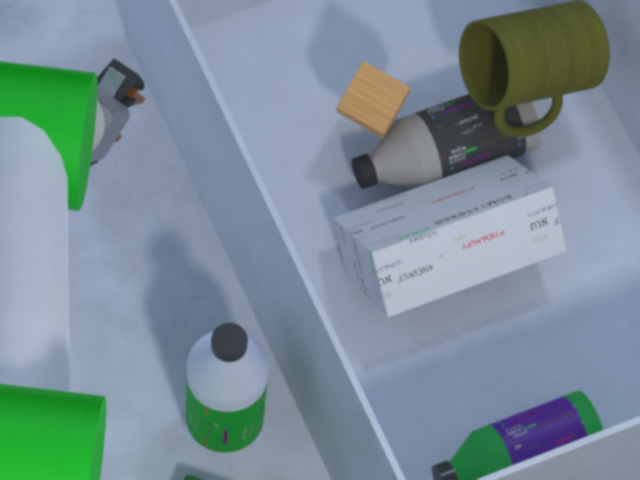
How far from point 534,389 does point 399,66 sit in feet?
1.15

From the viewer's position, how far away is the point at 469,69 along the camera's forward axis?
7.898 ft

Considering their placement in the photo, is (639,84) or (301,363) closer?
(301,363)

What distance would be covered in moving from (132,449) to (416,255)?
299 mm

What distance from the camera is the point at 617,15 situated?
2425 mm

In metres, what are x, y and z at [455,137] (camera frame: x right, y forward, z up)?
(0.122, 2.414, 0.092)

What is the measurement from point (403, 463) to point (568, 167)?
0.34 meters

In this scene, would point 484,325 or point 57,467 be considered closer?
point 57,467

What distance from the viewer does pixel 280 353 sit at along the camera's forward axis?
92.54 inches

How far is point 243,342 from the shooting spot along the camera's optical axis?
86.41 inches

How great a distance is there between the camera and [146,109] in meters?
2.49

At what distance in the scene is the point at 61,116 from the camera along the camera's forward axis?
6.202 feet

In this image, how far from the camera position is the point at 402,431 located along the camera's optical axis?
7.715ft

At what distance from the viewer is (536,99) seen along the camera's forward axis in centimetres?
238.2

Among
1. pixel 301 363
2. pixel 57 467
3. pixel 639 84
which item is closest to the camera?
pixel 57 467

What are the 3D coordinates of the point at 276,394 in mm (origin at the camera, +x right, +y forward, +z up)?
(-38, 2364, -136)

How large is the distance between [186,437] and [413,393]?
20.4cm
